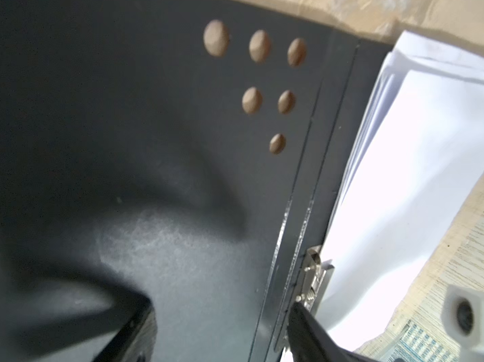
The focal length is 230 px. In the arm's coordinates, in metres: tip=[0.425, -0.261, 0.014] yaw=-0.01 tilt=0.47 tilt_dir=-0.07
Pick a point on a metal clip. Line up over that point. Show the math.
Metal clip: pixel (313, 281)
Going straight down, the gripper lands at: (212, 299)
Gap right in the picture ~ 0.060 m
Gap up in the picture ~ -0.016 m (measured parallel to the ground, though from here the point appears above the landing spot)
Picture right, in the arm's axes = (cos(yaw), sin(yaw)) = (cos(-0.01), sin(-0.01)) = (1.000, -0.010)
Picture up, in the arm's axes = (-sin(yaw), cos(yaw)) = (0.010, 1.000)
Move = gap right * picture right + gap up * picture up = 0.060 * (1.000, -0.010) + (-0.016) * (0.010, 1.000) = (0.060, -0.017) m
Target = tip + move = (0.425, -0.261) + (0.060, -0.017) = (0.485, -0.278) m
Distance to move = sqrt(0.060**2 + (-0.017)**2) = 0.062 m
Lined up before the move (within 0.02 m)? 0.062 >= 0.02, so no
